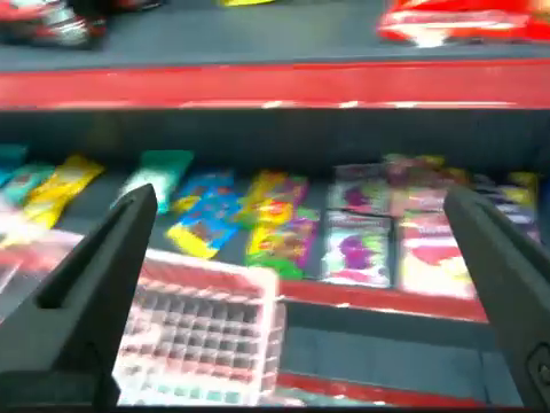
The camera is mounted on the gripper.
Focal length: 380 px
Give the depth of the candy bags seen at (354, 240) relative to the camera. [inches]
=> 27.2
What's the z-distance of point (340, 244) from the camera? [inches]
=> 27.2
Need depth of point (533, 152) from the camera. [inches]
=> 28.5
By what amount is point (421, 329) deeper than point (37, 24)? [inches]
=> 20.6
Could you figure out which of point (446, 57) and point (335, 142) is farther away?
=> point (335, 142)
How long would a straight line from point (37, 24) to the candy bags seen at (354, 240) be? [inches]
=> 22.5
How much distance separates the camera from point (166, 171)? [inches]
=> 34.8
